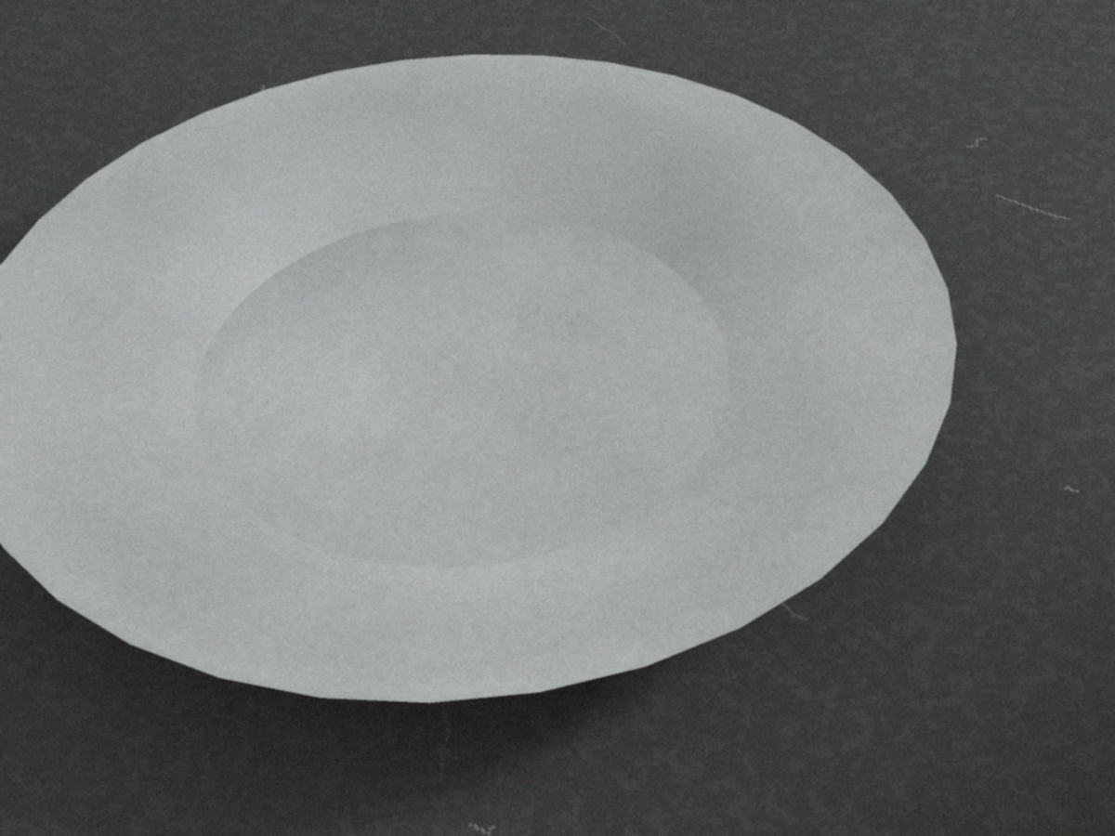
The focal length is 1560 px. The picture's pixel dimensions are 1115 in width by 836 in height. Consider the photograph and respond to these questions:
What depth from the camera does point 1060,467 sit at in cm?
25.8

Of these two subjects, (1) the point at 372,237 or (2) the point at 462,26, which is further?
(2) the point at 462,26

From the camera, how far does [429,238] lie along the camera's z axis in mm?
304

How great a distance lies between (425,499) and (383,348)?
0.128 feet

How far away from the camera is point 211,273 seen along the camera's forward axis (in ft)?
0.960

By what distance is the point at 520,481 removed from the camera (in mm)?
254

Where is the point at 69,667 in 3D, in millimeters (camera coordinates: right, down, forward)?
(-73, 37, 234)

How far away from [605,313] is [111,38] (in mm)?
163

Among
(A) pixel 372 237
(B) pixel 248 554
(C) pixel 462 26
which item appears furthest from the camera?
(C) pixel 462 26

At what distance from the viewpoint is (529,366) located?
275 millimetres

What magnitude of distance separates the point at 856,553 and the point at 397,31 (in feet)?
0.624

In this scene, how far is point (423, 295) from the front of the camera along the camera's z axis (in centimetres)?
29.1

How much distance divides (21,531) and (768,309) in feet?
0.430

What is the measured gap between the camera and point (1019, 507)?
9.91 inches

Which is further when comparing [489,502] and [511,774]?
[489,502]

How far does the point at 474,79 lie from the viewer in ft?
1.058

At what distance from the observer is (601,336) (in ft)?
0.920

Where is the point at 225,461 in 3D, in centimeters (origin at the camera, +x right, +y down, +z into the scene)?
(-5.5, 0.7, 26.0)

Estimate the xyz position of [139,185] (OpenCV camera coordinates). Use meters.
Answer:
(-0.080, -0.044, 0.299)

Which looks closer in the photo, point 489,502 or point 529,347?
point 489,502

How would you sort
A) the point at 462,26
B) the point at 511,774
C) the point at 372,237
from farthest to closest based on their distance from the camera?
the point at 462,26
the point at 372,237
the point at 511,774

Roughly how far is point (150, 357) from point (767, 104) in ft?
0.485
